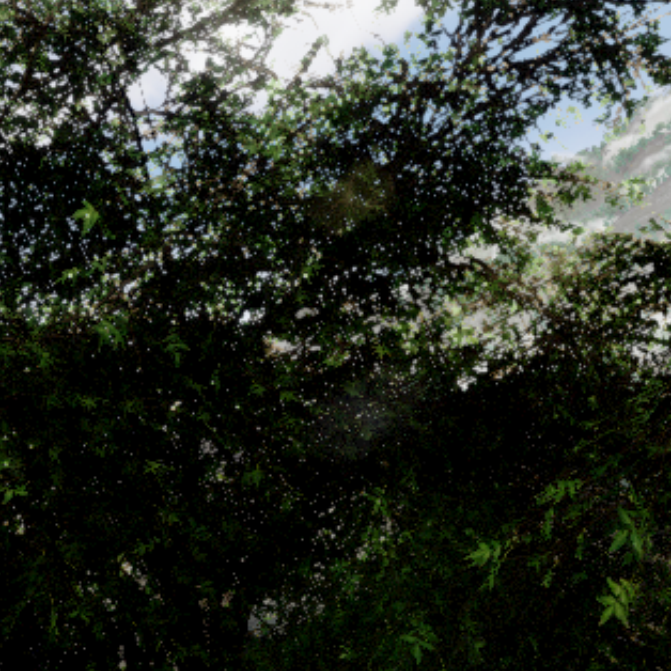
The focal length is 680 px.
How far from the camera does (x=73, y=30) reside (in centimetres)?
464

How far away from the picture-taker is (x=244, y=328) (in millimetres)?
3650

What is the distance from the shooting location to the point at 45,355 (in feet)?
10.1

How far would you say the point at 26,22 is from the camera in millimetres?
4465

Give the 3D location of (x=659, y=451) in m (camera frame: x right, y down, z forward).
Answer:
(1.22, 0.43, 2.56)

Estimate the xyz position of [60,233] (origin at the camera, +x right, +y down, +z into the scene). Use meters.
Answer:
(-1.73, -0.66, 4.37)

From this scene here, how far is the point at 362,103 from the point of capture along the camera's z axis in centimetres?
317

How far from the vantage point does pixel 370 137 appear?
3.24m

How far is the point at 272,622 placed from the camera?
114 ft

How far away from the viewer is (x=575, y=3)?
11.1 feet

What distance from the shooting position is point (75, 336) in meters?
3.26
